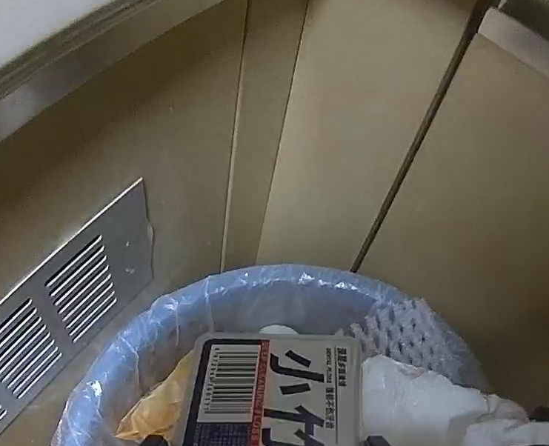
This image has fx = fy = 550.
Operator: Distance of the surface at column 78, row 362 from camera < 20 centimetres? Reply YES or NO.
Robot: NO
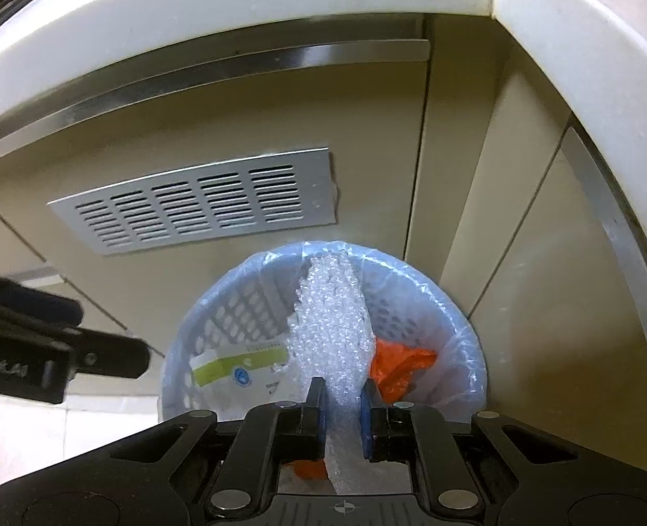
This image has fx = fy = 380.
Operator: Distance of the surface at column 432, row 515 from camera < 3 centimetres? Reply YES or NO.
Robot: NO
